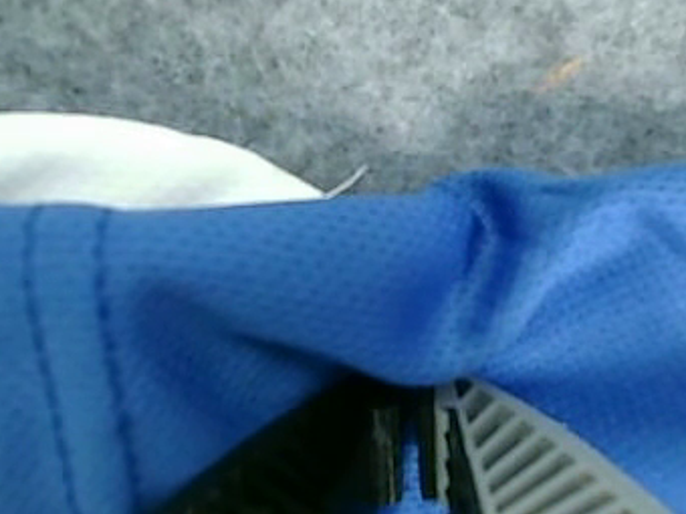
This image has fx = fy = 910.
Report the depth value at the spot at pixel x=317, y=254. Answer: 0.10 m.
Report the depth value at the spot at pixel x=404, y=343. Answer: 0.10 m.
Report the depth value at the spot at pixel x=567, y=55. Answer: 0.11 m.
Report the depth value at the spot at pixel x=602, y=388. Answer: 0.11 m.
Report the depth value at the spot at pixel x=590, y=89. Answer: 0.11 m.
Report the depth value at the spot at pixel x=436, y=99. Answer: 0.11 m.
